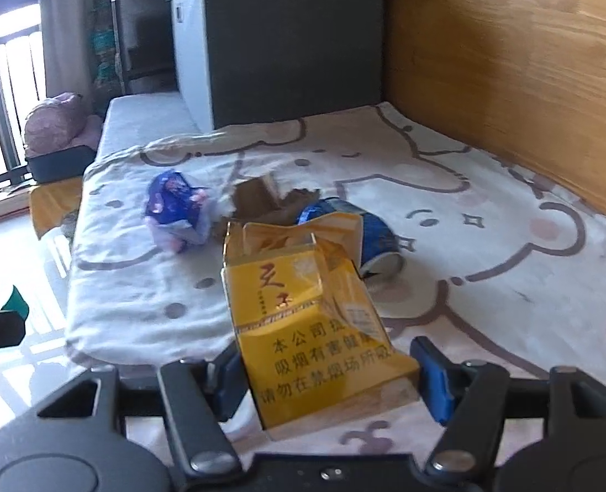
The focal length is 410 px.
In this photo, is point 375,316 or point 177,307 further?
point 177,307

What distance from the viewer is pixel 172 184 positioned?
464 millimetres

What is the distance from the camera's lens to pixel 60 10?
4.619 ft

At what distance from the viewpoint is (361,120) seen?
2.508 feet

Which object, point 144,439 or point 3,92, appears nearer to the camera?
point 144,439

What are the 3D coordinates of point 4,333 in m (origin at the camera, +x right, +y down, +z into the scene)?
(-0.157, 0.045, 0.169)

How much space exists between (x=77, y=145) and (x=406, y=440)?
154.4 centimetres

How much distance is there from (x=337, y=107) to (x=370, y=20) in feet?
0.63

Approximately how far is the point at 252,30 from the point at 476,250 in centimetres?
52.3

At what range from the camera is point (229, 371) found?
107 mm

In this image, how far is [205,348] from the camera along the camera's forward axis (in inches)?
12.47

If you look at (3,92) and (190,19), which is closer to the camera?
(190,19)

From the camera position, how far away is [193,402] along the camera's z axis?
77 mm

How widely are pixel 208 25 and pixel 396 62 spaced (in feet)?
1.23

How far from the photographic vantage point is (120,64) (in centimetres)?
123.8

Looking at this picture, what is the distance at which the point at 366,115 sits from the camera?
775mm

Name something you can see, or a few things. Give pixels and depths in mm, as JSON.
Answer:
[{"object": "wrapper", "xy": [177, 210], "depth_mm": 448}, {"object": "yellow cigarette pack", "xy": [315, 323], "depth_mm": 116}]

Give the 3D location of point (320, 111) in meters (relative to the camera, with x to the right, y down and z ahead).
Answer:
(0.032, -0.262, 0.770)
